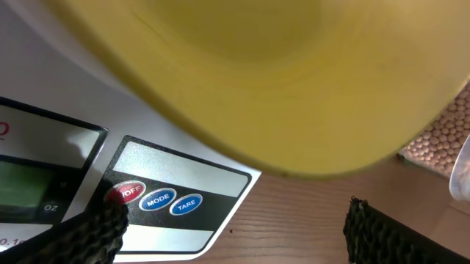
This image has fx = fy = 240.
does the scale at (x=89, y=142) fall within 100mm of gripper tips
Yes or no?
yes

